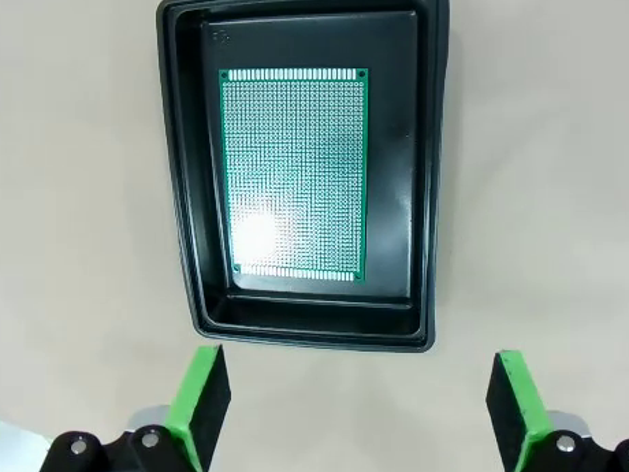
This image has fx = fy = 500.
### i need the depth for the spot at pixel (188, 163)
about 0.245 metres

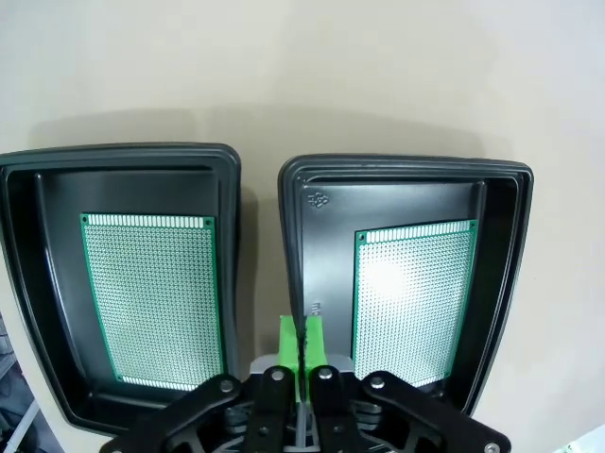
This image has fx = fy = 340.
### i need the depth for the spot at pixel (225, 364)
about 0.195 metres

